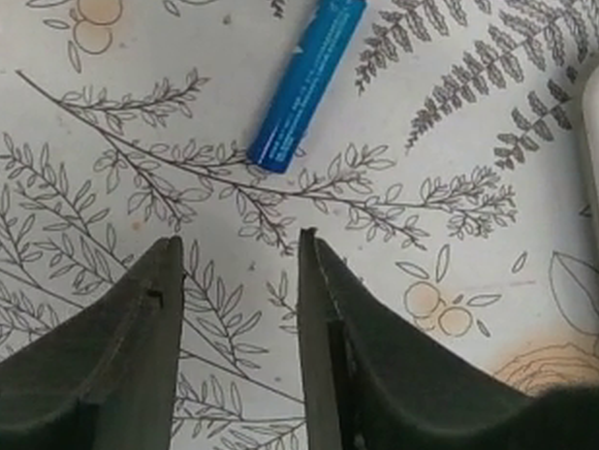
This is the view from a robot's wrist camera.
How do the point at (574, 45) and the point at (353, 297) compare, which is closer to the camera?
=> The closer one is the point at (353, 297).
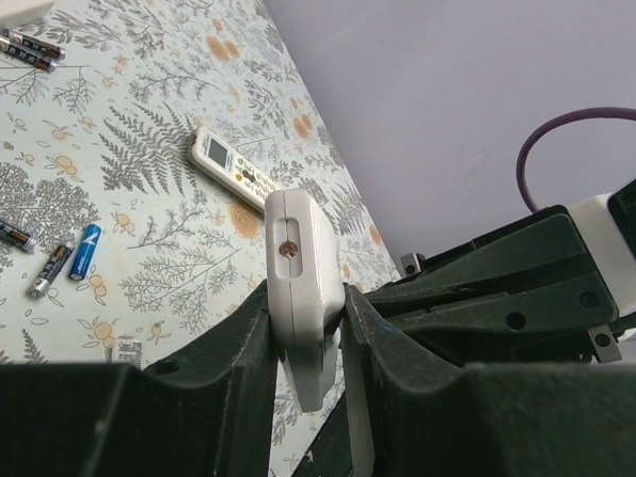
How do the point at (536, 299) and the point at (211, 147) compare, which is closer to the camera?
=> The closer one is the point at (536, 299).
